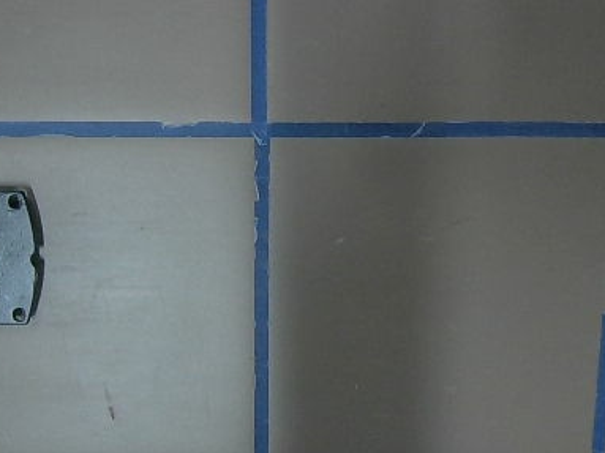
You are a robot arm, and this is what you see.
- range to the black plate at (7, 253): 18.5 in.
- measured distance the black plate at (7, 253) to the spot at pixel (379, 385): 10.4 in.
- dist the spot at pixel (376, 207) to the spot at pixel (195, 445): 8.2 in.
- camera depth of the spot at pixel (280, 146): 18.8 in.
